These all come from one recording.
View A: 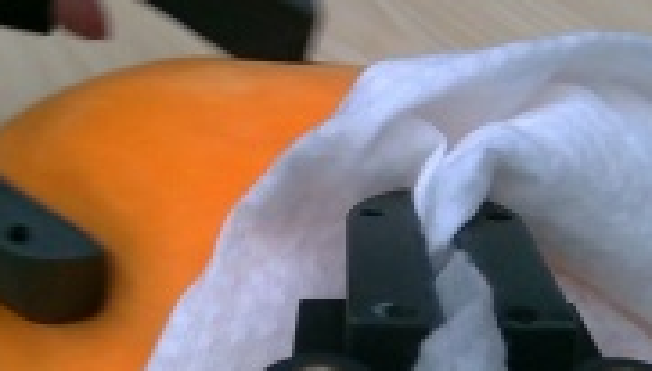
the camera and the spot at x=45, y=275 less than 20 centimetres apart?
Yes
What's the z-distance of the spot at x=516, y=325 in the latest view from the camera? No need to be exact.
Roughly 8 centimetres
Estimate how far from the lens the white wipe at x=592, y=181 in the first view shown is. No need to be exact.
Roughly 10 centimetres
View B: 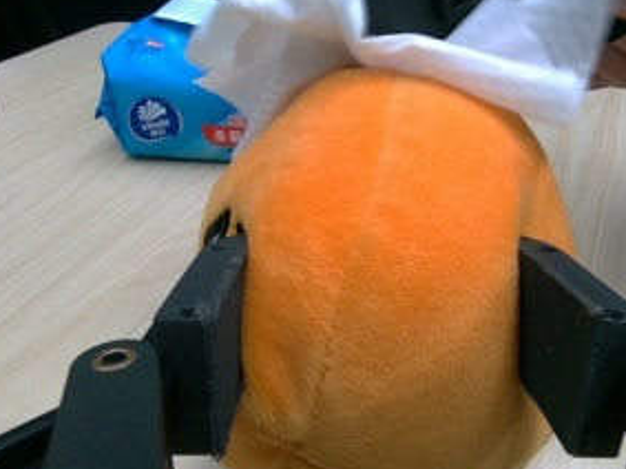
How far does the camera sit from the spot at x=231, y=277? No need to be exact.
Roughly 8 centimetres
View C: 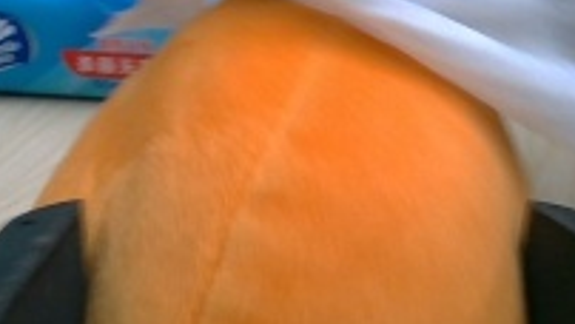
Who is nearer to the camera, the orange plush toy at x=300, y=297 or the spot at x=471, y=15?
The orange plush toy at x=300, y=297
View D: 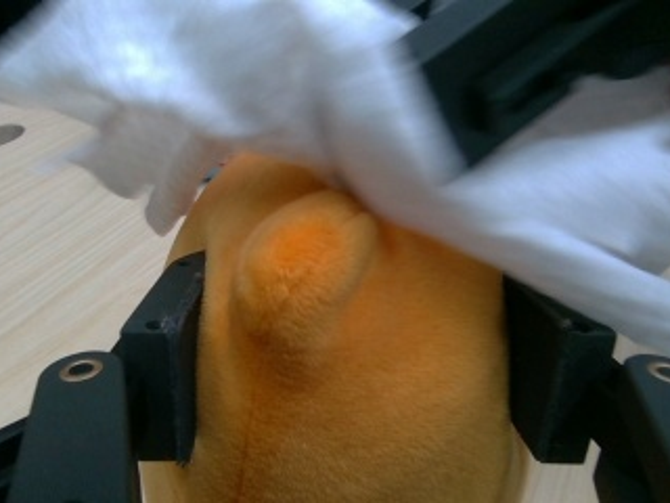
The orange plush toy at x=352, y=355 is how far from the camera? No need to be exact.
Roughly 7 centimetres
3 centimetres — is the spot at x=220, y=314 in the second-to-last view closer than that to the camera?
No
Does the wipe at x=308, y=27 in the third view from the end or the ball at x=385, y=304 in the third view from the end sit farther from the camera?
The wipe
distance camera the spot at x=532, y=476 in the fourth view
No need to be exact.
Roughly 17 centimetres
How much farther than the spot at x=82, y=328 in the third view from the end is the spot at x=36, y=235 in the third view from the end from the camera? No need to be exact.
Roughly 5 centimetres
